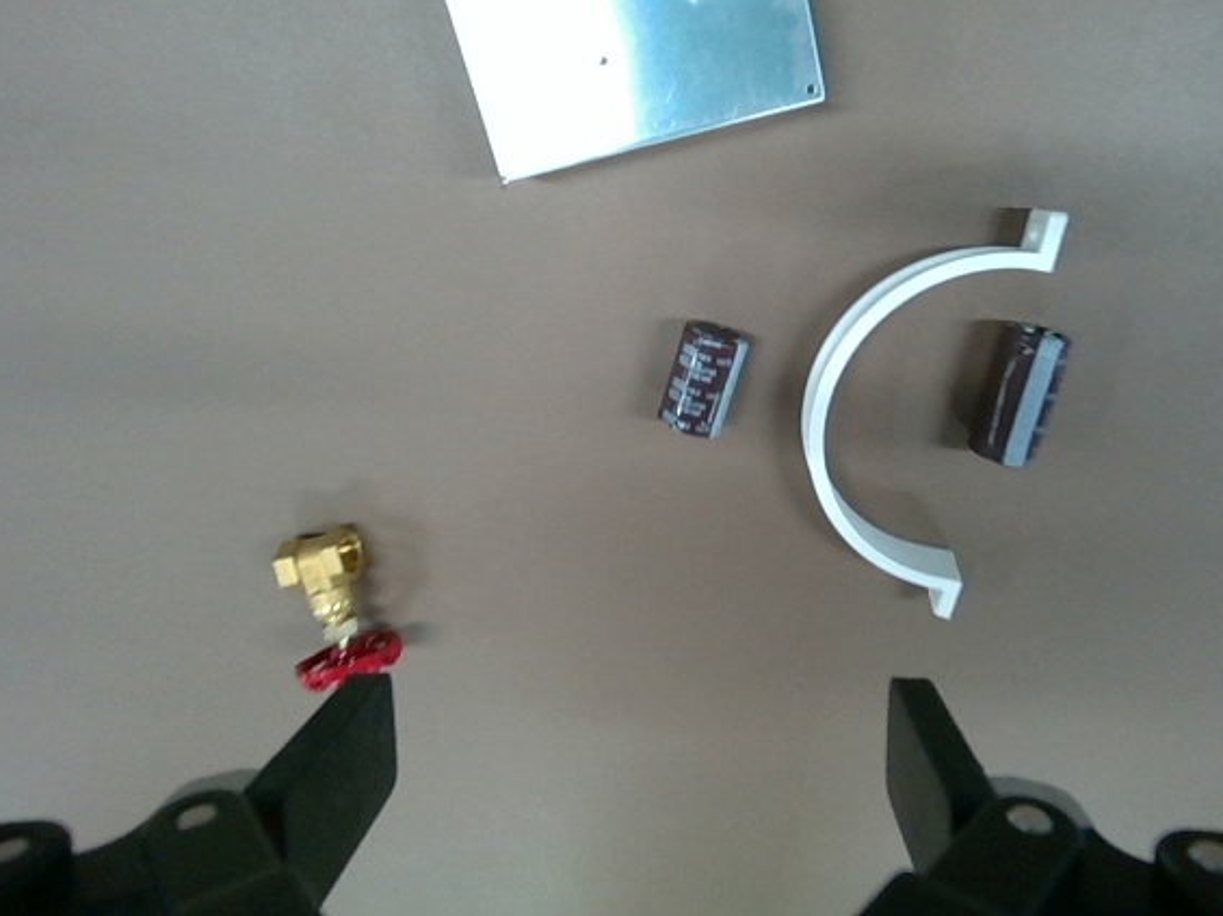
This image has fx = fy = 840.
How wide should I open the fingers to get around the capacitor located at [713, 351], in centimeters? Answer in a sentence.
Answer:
A grasp on the capacitor located at [713, 351] requires a jaw opening of about 2.8 cm.
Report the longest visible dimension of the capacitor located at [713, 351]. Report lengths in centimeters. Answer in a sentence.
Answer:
Measured along its longest side, the capacitor located at [713, 351] is about 5.1 cm.
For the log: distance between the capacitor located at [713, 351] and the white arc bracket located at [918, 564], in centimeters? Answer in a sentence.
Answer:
Measured point to point, the capacitor located at [713, 351] and the white arc bracket located at [918, 564] are 15.0 cm apart.
